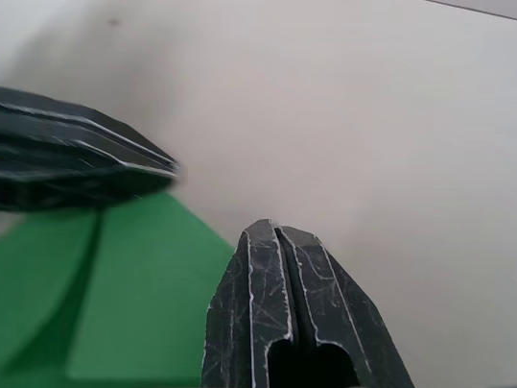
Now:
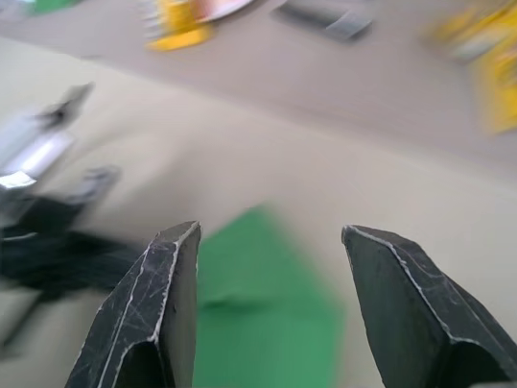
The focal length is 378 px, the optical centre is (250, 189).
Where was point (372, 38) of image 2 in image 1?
out of view
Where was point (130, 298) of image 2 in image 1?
on the gripper
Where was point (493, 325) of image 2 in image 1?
on the gripper
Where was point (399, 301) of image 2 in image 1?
on the gripper
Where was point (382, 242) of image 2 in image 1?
on the gripper
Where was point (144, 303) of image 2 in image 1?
on the gripper
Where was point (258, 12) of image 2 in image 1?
out of view
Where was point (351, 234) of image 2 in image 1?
on the gripper
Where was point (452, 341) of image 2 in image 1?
on the gripper
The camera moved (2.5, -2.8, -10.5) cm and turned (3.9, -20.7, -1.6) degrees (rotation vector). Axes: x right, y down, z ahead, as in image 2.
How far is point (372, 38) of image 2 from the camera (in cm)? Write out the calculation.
Match in image 1: out of view, so can't triangulate
Depth by eye ≈ 31.7 cm
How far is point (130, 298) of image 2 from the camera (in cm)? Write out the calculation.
Match in image 1: it moves with the camera, so can't triangulate
Depth by eye ≈ 6.6 cm
